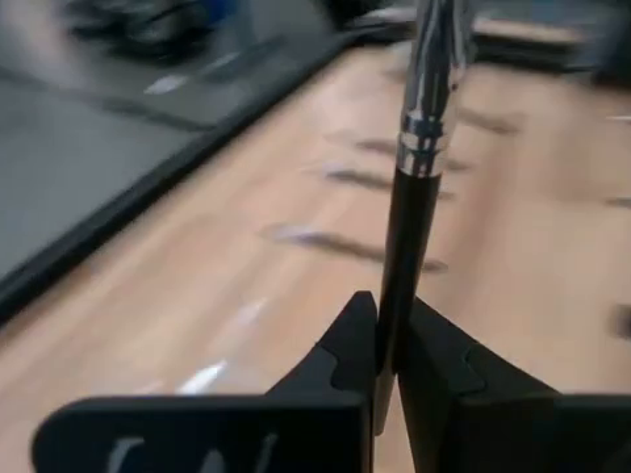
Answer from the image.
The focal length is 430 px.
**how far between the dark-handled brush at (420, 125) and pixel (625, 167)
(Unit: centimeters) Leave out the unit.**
42.6

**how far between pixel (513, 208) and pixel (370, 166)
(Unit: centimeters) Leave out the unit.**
13.6

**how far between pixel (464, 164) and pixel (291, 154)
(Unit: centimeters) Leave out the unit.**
17.1

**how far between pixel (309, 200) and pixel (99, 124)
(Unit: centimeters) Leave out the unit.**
237.6

